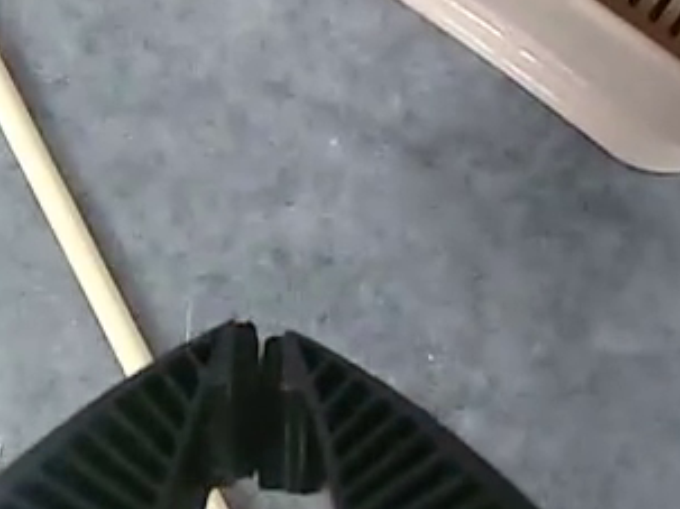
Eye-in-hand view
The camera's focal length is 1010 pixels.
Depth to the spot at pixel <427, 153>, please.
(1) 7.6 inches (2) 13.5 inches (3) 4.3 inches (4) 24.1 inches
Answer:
1
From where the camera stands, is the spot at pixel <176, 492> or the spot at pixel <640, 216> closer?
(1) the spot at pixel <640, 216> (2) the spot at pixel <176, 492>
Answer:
2
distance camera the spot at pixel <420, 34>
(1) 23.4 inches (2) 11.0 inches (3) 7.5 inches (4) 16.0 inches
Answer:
3
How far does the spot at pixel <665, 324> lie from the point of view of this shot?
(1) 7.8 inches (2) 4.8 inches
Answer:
1
